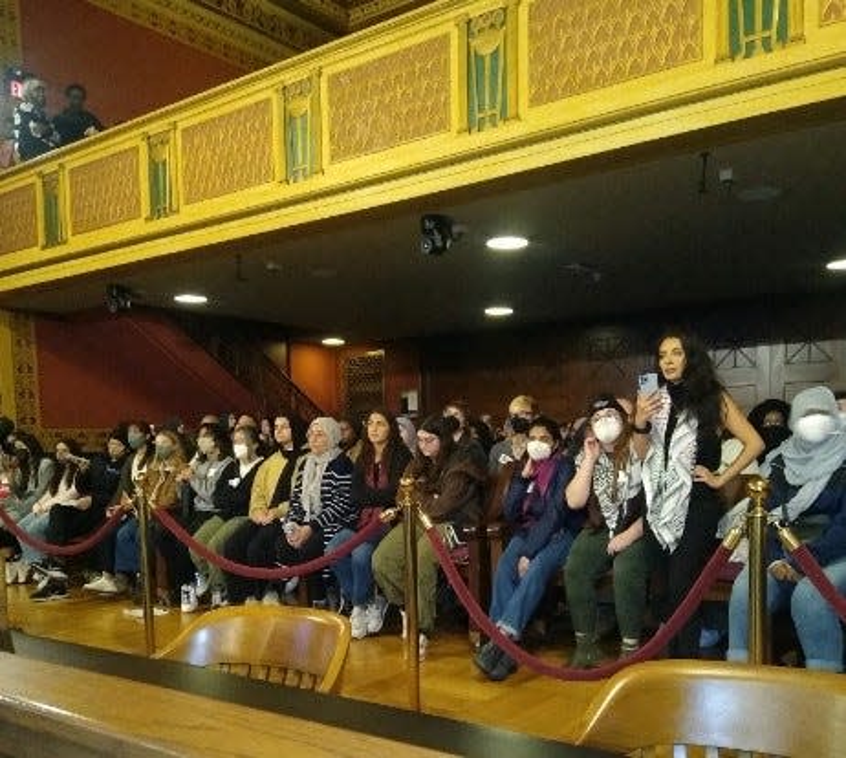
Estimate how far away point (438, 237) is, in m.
5.66
